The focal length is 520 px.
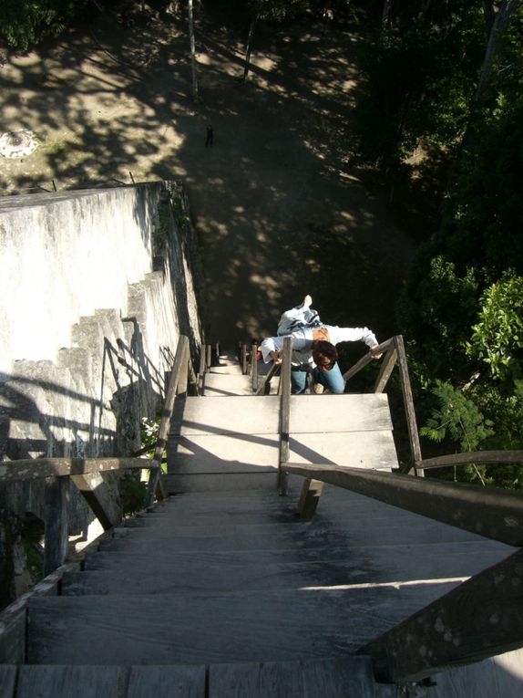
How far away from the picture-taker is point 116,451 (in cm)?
534

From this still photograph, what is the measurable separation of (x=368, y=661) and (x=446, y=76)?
1481 centimetres

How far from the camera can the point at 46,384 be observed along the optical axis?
12.4 feet

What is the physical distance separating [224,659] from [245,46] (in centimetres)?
2094

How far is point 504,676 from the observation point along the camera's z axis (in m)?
1.41

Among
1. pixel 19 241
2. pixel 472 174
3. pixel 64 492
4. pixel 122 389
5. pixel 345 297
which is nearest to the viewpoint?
pixel 64 492

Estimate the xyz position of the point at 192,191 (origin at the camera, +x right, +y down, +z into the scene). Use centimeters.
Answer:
(-203, -466, 1523)

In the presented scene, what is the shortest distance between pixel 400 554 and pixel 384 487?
95 cm

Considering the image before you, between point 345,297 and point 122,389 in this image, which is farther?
point 345,297

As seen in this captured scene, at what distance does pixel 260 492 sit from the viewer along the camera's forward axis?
419 centimetres

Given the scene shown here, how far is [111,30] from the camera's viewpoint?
1845 cm

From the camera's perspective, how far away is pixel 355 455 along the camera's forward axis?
459 centimetres

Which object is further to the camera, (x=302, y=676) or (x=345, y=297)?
(x=345, y=297)

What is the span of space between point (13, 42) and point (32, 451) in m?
16.8

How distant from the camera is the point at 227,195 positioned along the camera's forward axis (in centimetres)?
1538

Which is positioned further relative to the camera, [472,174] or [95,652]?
[472,174]

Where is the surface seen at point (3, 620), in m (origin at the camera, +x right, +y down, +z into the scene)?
(-0.78, 0.82, 1.56)

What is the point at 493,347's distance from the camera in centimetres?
675

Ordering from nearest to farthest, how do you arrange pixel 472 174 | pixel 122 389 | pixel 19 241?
pixel 19 241 → pixel 122 389 → pixel 472 174

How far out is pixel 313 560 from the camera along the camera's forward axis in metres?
2.23

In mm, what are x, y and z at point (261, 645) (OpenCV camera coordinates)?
(1, 870, 1514)

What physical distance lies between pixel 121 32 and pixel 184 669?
21.5 m

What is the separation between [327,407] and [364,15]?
20.2 meters
